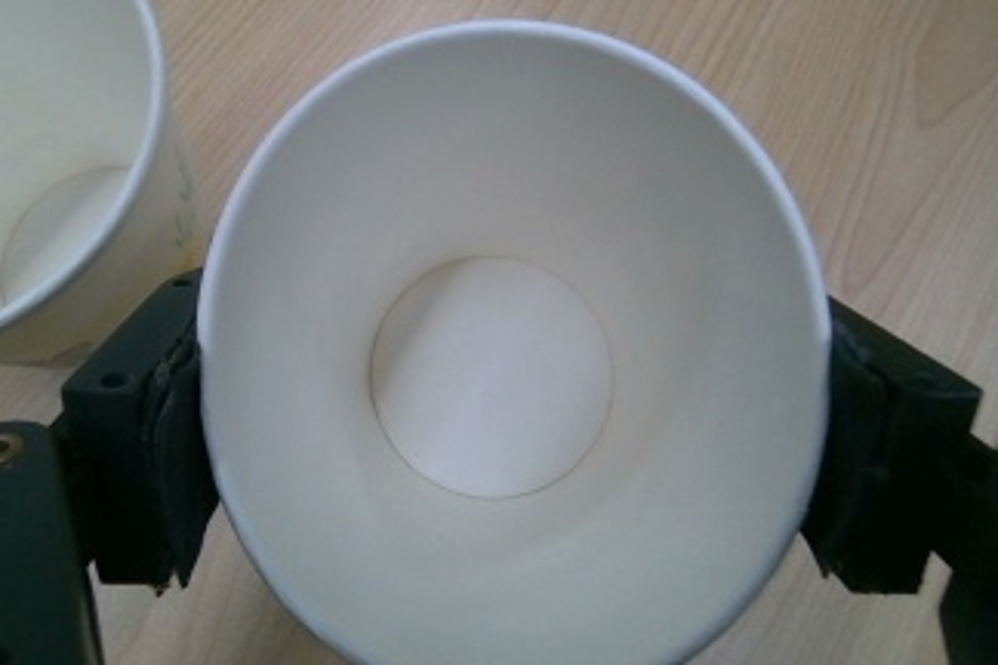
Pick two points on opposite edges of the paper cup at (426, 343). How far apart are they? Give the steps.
Actual span ≈ 7.3 cm
Edge pixels: (201, 343), (827, 343)
Apparent span = 827 − 201 = 626 px
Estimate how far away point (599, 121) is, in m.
0.090
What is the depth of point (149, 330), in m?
0.077
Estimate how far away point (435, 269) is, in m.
0.144
